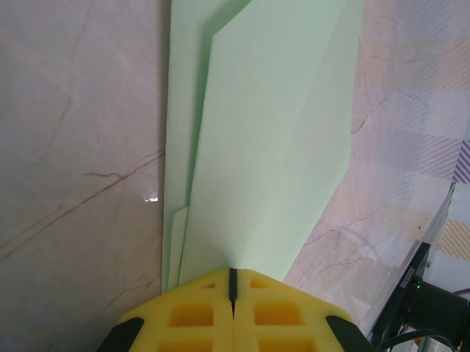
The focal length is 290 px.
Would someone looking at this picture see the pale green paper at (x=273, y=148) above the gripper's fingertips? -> Yes.
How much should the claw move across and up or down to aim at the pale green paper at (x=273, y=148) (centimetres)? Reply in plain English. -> Correction is 1.3 centimetres to the right and 4.0 centimetres up.
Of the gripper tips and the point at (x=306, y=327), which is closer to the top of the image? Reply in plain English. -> The gripper tips are nearer the top of the image than the point at (x=306, y=327).
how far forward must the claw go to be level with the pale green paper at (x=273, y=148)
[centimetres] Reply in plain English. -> 1.9 centimetres in the pointing direction.
